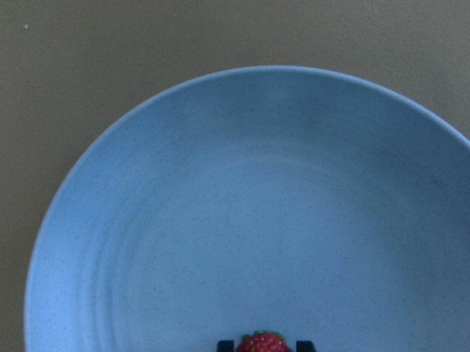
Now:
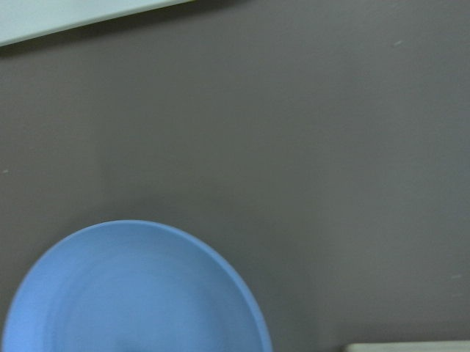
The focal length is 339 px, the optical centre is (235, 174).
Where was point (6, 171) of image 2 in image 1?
[31, 29]
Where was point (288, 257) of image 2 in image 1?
out of view
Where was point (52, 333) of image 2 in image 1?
[100, 276]
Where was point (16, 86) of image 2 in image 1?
out of view
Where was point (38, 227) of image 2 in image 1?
[80, 113]
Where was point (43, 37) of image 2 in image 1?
out of view
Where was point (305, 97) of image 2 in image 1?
out of view
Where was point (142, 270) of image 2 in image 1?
[258, 173]
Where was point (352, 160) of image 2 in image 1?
out of view
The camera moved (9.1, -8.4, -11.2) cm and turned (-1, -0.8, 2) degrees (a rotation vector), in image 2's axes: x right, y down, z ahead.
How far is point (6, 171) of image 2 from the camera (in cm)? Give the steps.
In image 1: (31, 29)
Lens distortion: small
Without the rotation = (31, 29) rotated by (1, 0.8, -2) degrees = (31, 30)
Disparity in y = 30 - 171 = -141 px
Pixels from centre = 30 - 174 = -144 px
Depth = (focal length * move down - pixels from centre * move ahead) / disparity = (339 * (-8.4) - (-144) * (-11.2)) / (-141) = (-2847.6 - 1612.8) / (-141) = -4460.4 / (-141) = 31.6 cm
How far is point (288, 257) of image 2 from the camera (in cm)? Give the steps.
In image 1: out of view, so can't triangulate
Depth by eye: about 26.4 cm
